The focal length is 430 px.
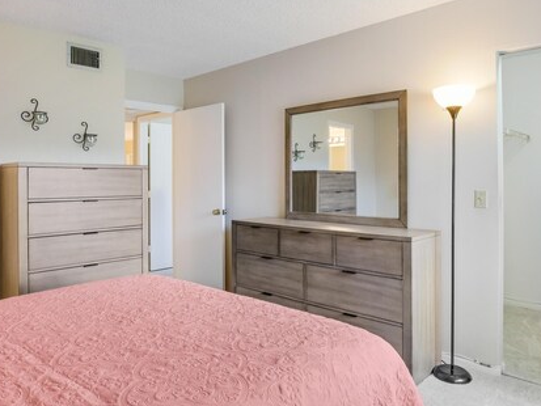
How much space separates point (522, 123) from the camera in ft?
13.0

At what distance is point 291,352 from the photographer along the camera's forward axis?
1.32 metres

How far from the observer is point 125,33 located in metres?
3.28

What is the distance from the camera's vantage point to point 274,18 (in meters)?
3.02

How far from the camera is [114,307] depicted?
180cm

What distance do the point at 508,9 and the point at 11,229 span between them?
11.5 ft

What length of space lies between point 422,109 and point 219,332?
2209mm

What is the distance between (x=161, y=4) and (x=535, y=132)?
3396 mm

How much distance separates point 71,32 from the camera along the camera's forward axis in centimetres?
326

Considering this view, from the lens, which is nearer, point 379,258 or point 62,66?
point 379,258

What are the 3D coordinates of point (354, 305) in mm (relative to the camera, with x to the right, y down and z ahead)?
(542, 664, 2832)

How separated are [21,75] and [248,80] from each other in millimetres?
1958

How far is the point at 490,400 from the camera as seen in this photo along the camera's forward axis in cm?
245

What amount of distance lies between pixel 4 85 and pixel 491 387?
3.81 meters

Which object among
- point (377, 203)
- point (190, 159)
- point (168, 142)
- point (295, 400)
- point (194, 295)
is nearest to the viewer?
point (295, 400)

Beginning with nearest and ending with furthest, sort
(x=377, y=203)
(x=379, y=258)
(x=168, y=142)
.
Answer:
(x=379, y=258) → (x=377, y=203) → (x=168, y=142)

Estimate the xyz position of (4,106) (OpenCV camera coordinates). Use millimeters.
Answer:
(-1963, -711, 3049)

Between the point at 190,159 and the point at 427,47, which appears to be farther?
the point at 190,159

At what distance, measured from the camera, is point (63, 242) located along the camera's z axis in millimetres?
2943

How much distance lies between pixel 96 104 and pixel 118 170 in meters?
0.74

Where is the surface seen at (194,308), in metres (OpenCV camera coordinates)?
(-0.32, 0.44, 1.79)

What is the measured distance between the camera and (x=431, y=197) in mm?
2957

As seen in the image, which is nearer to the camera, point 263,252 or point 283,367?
point 283,367
